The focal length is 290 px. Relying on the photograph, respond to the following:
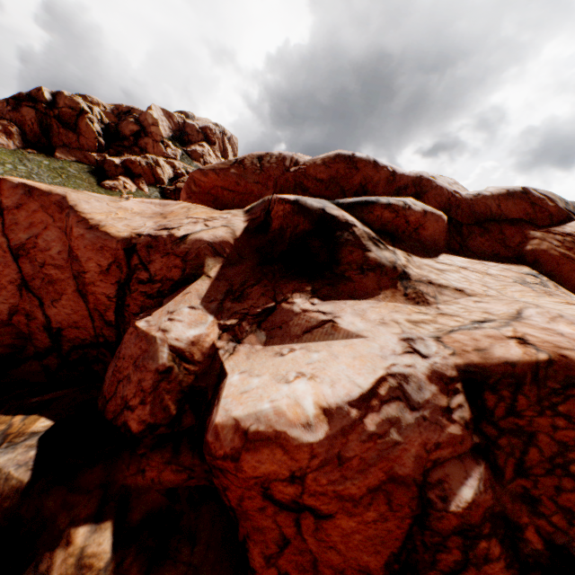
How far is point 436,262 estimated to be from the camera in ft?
49.7

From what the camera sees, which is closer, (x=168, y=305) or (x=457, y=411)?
(x=457, y=411)

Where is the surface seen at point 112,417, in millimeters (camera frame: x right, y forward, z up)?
(-6282, 10336, -4667)

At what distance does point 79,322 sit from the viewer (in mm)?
15734

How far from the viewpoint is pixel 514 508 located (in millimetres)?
6527

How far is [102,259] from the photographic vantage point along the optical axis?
14828mm

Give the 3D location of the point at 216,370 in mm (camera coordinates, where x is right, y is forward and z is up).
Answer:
(-2607, 10492, -3033)

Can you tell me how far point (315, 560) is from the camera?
7.25 m

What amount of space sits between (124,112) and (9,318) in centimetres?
6988

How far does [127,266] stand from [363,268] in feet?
39.3

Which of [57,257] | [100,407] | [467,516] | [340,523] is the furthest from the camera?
[57,257]

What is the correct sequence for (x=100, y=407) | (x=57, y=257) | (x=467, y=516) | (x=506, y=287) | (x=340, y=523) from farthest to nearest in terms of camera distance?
(x=57, y=257) > (x=506, y=287) > (x=100, y=407) > (x=340, y=523) > (x=467, y=516)

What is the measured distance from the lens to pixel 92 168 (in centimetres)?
5466

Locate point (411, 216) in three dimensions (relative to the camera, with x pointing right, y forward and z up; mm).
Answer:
(7358, 17000, 4170)

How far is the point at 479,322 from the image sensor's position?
32.4 feet

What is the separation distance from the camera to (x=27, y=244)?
16062 mm

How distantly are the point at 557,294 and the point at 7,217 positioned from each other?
92.2ft

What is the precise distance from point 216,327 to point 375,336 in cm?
617

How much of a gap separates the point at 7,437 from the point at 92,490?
3520 millimetres

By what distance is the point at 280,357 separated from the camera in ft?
33.7

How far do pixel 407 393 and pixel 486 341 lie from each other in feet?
11.2

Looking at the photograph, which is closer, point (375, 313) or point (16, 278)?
point (375, 313)

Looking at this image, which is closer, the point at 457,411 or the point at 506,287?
the point at 457,411
